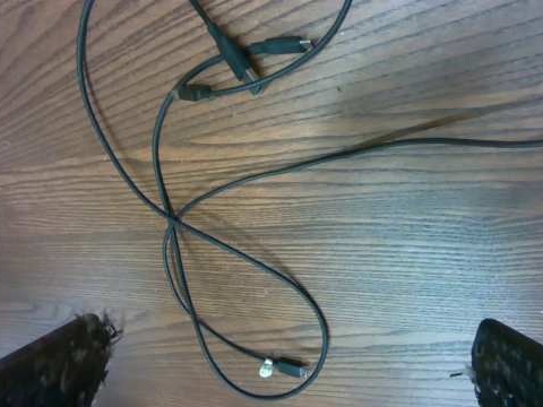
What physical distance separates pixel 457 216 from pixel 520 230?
36mm

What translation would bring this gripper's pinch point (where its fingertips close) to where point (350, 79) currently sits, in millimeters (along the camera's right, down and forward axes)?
(40, -108, 120)

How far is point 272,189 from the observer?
0.27m

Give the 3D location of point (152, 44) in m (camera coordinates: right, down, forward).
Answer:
(-0.082, -0.110, 0.259)

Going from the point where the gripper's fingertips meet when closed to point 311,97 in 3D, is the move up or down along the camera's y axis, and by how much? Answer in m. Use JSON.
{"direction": "up", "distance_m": 0.101}

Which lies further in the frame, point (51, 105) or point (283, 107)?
point (51, 105)

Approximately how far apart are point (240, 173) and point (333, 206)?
0.07m

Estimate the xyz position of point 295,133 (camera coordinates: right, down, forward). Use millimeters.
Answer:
(17, -46, 242)

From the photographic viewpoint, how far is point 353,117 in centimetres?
22.2

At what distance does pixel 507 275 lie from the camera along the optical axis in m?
0.22

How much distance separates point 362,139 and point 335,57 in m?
0.05

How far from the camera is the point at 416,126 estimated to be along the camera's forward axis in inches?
8.24

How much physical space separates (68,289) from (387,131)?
38.8cm

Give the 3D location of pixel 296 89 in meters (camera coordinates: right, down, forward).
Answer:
(0.016, -0.072, 0.230)

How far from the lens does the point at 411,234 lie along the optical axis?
0.776ft

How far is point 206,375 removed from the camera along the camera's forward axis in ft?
1.27

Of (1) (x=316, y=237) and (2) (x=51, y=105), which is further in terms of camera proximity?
(2) (x=51, y=105)

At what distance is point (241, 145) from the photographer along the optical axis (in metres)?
0.26

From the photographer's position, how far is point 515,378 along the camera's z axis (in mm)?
74

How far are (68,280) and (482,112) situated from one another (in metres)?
0.43

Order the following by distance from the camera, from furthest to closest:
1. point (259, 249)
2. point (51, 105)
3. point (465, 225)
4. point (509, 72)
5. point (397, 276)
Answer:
point (51, 105) → point (259, 249) → point (397, 276) → point (465, 225) → point (509, 72)

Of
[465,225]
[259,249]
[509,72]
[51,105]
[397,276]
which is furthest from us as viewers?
[51,105]

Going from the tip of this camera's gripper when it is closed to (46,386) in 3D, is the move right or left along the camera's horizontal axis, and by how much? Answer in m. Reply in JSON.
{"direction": "left", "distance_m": 0.049}

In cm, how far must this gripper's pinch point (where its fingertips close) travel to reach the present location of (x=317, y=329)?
22.1

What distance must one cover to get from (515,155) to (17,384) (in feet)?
0.75

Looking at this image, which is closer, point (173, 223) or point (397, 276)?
point (397, 276)

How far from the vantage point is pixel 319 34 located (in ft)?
0.69
